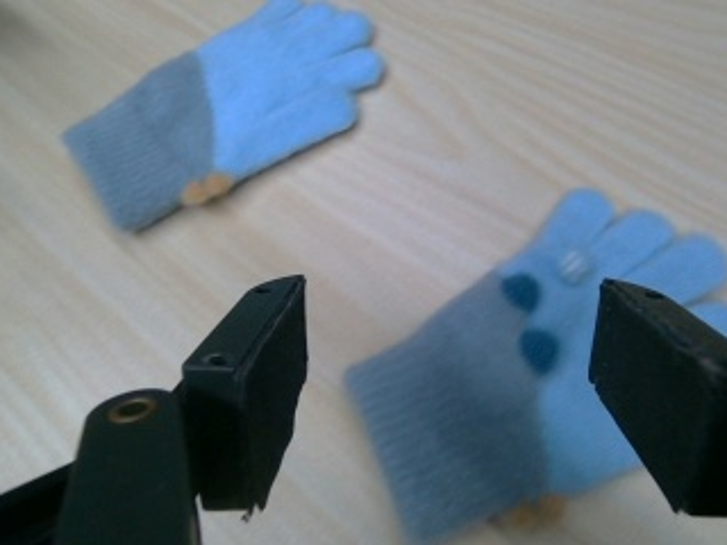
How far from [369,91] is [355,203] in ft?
0.183

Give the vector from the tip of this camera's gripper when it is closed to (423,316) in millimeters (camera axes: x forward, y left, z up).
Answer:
(62, -4, -9)

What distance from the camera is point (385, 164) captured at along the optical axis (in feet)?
0.658

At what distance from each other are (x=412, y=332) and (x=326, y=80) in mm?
115

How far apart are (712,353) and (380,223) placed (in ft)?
0.441

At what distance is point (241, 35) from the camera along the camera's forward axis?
226 mm

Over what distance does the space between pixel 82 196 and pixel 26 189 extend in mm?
27

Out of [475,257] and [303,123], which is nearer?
[475,257]

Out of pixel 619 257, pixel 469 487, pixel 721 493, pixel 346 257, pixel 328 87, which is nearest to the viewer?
pixel 721 493

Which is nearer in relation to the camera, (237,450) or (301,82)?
(237,450)

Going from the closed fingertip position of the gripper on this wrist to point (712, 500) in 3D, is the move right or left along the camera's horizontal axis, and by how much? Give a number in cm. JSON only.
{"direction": "right", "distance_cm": 3.2}

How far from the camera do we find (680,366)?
7.0cm

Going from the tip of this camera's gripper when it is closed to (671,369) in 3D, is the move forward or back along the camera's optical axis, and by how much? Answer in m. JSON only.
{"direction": "back", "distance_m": 0.040}

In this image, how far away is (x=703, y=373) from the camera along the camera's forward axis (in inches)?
2.54

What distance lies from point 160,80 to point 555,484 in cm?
21.3

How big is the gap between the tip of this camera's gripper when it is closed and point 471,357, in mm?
48

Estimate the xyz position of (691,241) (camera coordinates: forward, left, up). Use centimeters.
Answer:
(16.1, -11.3, 1.1)

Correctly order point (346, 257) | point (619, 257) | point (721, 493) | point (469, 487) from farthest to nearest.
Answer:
1. point (346, 257)
2. point (619, 257)
3. point (469, 487)
4. point (721, 493)

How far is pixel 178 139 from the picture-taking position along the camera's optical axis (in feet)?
0.666

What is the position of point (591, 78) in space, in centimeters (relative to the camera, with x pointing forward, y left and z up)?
(20.2, -9.7, 8.3)

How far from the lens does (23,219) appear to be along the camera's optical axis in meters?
0.216

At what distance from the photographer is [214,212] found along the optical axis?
0.204 m

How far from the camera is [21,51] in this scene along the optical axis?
25.7cm

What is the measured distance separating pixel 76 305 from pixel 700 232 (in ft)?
0.769

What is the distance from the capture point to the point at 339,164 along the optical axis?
204mm

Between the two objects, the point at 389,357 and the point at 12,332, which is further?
the point at 12,332

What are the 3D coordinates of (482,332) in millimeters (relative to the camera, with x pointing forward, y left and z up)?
(154, -38, -19)
